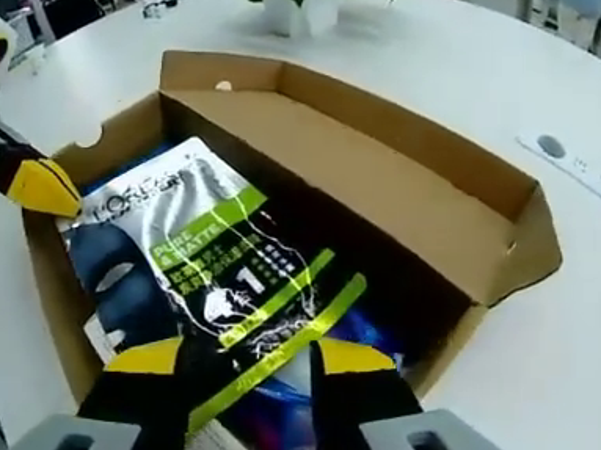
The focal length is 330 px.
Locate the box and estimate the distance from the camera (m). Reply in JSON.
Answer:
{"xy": [435, 242], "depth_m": 0.156}

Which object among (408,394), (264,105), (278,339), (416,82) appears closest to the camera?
(408,394)

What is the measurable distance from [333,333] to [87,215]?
0.160 meters

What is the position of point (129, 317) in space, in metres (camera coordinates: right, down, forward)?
(-0.085, 0.049, 0.148)

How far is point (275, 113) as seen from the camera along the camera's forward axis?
282 millimetres

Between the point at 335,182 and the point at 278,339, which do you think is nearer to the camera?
the point at 278,339

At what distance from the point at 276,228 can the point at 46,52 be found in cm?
138.3

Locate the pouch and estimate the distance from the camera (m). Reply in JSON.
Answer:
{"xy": [215, 273], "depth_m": 0.161}

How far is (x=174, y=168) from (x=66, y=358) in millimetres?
132

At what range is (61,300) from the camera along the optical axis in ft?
0.513

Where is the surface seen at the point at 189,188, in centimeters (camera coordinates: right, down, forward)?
(-6.6, -2.1, 18.8)

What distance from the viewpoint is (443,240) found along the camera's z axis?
16.1cm

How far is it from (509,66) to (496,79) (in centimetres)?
7.7

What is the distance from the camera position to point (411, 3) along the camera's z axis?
0.658 meters

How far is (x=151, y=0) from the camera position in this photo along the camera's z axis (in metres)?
1.053

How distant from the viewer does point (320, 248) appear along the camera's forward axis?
176mm

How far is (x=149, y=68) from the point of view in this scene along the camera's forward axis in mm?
525

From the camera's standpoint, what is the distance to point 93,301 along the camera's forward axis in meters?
0.153

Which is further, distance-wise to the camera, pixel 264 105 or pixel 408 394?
pixel 264 105
